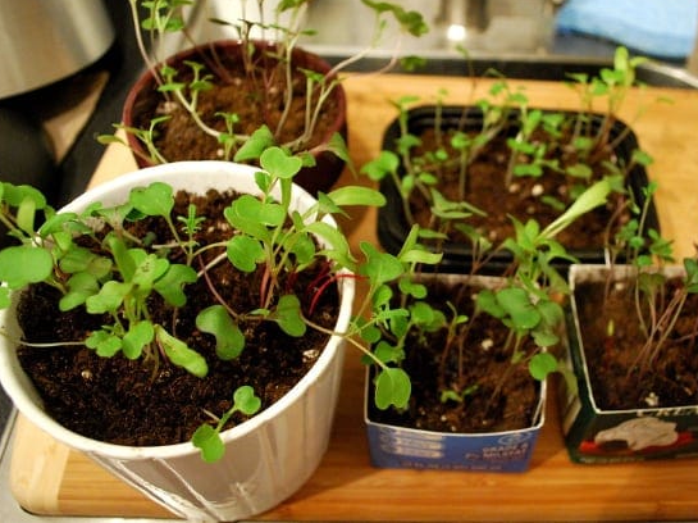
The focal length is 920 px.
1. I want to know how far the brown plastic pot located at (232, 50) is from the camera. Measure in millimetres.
525
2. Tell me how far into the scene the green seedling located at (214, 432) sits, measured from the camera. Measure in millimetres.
333
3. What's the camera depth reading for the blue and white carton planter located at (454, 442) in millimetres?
417
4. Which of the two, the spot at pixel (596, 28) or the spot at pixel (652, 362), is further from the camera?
spot at pixel (596, 28)
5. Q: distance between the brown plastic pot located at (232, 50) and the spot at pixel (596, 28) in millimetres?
281
